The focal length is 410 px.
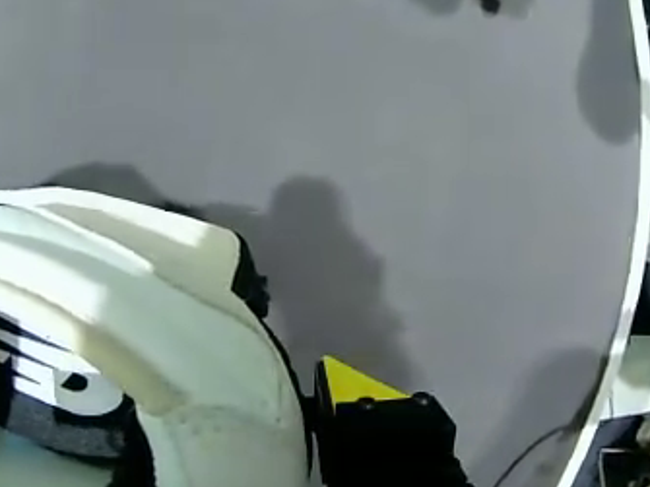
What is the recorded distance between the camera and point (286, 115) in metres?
0.39

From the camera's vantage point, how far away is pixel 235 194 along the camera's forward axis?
38.5 centimetres

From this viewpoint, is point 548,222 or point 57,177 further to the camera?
point 548,222

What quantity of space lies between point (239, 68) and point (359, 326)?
0.939 ft

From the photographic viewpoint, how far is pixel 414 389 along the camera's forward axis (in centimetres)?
42.5

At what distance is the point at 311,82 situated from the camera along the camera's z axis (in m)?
0.39

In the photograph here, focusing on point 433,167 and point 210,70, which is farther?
point 433,167

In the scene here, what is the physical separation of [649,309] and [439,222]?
726mm

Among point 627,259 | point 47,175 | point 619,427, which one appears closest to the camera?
point 47,175

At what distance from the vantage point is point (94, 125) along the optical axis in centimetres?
35.8

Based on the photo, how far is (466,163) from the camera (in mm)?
415

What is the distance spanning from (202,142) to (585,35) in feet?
1.70

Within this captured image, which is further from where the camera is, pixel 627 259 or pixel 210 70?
pixel 627 259

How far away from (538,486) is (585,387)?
0.17 meters

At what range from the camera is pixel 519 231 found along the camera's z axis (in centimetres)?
43.0

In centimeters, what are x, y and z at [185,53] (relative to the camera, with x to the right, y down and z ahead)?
(-14.0, -19.0, 36.6)

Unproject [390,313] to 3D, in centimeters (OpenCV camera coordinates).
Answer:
(6.8, 7.2, 41.5)

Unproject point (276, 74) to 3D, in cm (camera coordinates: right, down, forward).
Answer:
(-4.7, -16.7, 38.1)

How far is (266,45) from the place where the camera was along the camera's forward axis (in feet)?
1.24

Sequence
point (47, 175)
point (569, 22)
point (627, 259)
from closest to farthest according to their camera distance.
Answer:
point (47, 175) < point (569, 22) < point (627, 259)

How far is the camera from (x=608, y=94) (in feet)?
1.45

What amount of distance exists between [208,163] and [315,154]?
0.341 ft

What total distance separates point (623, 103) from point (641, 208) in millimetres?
152
